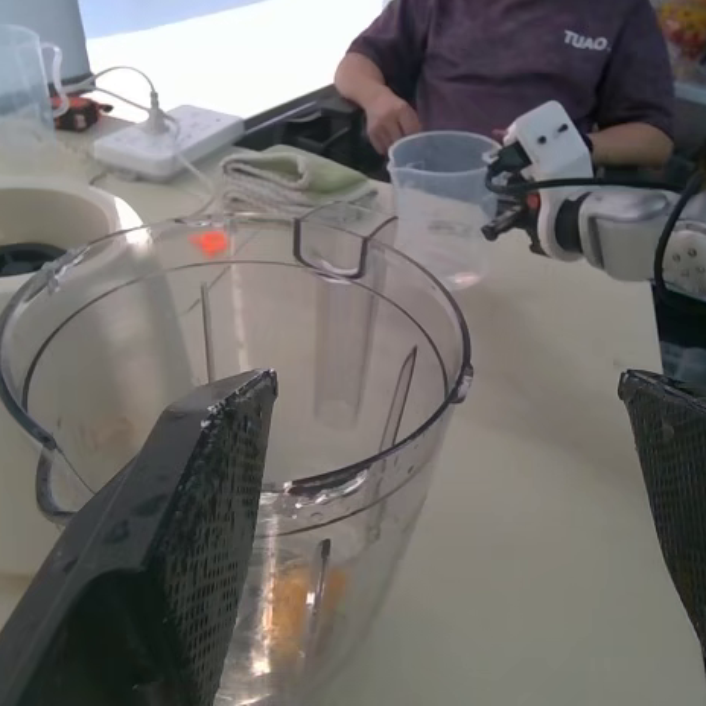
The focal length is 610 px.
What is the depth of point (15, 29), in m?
0.63
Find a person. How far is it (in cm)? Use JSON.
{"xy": [515, 52], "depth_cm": 100.4}
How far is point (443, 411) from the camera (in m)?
0.15
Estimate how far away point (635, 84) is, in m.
1.02
